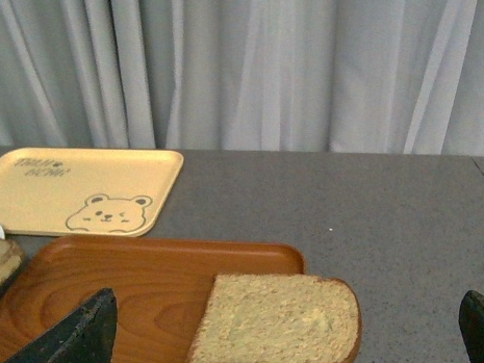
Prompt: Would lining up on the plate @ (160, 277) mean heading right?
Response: no

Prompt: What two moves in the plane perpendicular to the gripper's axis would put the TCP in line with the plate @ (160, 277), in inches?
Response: Shift 4.4 inches to the left and 8.8 inches down.

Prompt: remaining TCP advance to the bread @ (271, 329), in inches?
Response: Close to 7.2 inches.

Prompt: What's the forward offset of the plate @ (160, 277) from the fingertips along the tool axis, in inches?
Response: 11.0 inches ahead.

